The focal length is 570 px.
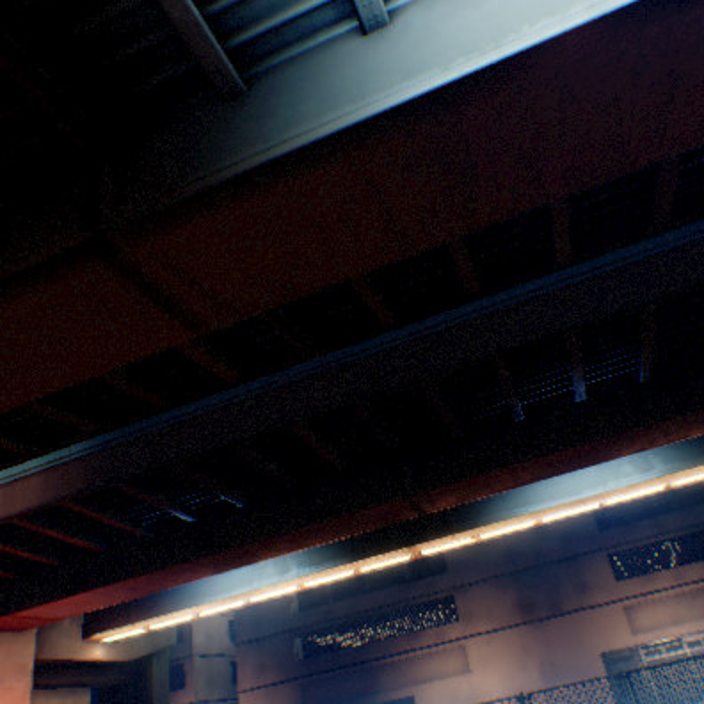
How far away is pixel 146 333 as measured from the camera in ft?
27.3

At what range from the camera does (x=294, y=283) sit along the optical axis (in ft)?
25.9

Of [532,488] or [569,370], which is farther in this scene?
[532,488]

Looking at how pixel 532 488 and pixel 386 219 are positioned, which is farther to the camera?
pixel 532 488

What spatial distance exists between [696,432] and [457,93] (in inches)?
529

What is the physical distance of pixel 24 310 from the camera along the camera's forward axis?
7.67m

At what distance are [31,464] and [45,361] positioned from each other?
1017 cm

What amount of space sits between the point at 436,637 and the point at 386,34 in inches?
1339

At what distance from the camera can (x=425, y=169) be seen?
6.62 meters

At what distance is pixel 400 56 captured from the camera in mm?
6290

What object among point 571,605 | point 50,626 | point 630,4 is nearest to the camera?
point 630,4

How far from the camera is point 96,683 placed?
26112 millimetres

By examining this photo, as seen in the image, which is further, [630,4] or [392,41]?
[392,41]

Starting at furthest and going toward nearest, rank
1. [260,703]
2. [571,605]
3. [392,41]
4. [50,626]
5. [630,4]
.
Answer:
[260,703] → [571,605] → [50,626] → [392,41] → [630,4]

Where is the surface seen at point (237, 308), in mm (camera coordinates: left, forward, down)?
(1509, 8147, -535)

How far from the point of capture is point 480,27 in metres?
6.01

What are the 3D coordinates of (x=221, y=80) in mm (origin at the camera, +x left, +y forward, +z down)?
(1378, 6911, -2932)

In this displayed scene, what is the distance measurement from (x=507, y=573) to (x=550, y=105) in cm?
3233

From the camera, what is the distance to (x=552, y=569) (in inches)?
1262

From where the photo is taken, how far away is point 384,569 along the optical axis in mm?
37282

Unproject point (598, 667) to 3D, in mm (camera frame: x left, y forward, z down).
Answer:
(-13803, 28594, 17660)

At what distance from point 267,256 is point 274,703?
36565 millimetres

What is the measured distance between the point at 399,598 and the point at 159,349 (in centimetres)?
3131
